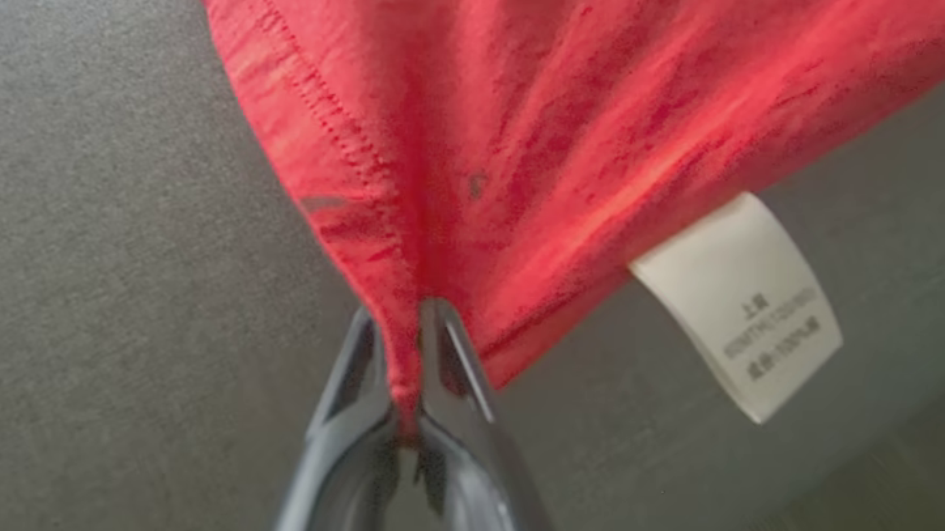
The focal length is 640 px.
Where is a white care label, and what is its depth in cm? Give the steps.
Pixel: (740, 305)
Edges: (690, 227), (809, 379)
Apparent size = √((809 − 690)² + (379 − 227)²) = 193 px
Physical size ≈ 3.1 cm
Depth = focal length × physical size ÷ apparent size = 640 × 3.1 ÷ 193 = 10.3 cm
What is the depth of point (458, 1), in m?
0.15
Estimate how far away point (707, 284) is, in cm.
10.4
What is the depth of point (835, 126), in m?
0.13
